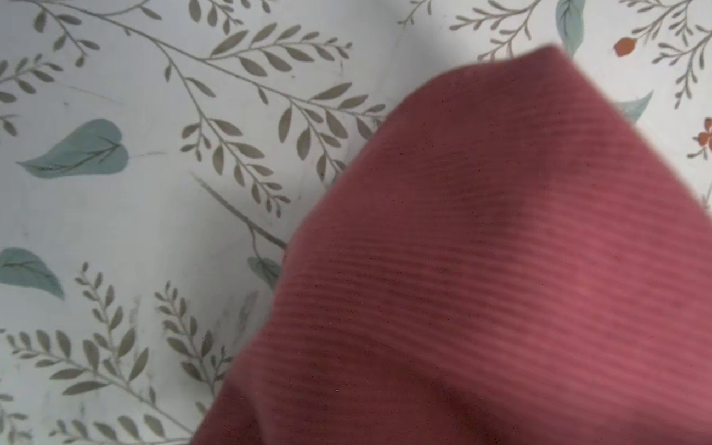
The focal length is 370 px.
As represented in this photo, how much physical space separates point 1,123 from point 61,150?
0.020 metres

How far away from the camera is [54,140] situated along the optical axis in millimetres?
125

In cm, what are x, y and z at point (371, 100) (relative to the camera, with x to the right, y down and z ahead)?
(0.6, -4.1, 13.8)

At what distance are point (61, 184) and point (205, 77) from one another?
0.057 m

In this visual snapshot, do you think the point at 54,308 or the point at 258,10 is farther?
the point at 258,10

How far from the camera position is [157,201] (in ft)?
0.409

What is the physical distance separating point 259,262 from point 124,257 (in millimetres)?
43

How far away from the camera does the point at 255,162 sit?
130 millimetres

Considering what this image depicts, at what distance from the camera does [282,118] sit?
0.439 feet

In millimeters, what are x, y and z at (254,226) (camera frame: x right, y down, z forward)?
(-34, 2, 126)

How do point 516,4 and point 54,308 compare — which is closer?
point 54,308

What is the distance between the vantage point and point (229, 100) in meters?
0.133

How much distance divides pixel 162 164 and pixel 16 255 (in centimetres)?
5.1

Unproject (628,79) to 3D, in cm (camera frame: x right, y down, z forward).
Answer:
(10.8, -5.2, 14.9)

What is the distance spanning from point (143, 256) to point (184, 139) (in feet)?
0.128

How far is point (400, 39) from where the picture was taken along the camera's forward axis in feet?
0.471

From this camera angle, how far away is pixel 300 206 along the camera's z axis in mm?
129

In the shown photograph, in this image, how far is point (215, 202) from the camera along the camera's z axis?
4.97 inches

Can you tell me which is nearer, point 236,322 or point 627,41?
point 236,322

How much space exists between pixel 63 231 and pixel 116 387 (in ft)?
0.163

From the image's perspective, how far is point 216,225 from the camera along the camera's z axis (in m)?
0.125
